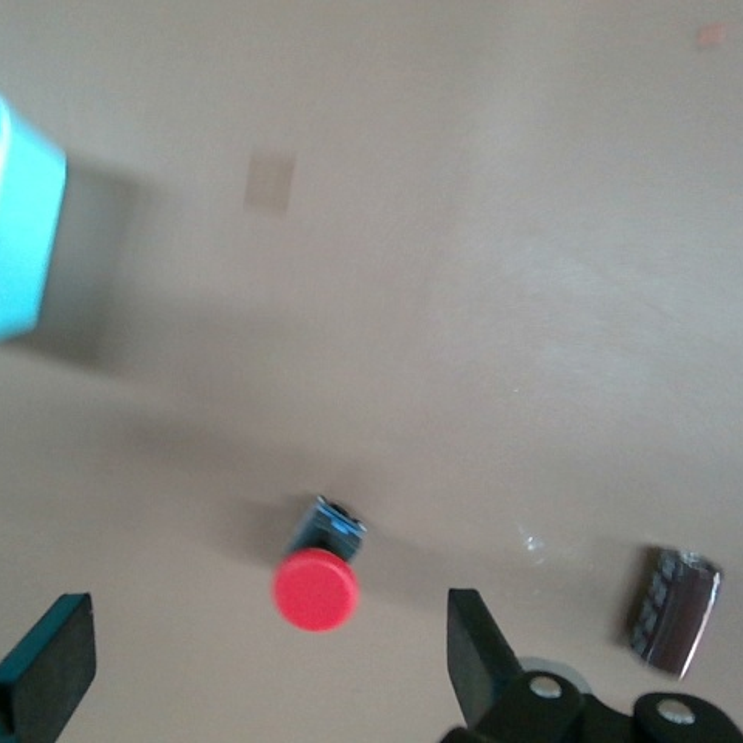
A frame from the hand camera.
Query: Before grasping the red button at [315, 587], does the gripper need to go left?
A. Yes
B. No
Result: B.
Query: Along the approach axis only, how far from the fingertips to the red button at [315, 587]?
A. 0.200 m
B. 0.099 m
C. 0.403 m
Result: B.
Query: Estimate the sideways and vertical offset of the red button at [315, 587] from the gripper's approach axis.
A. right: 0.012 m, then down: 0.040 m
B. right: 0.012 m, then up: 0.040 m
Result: A.
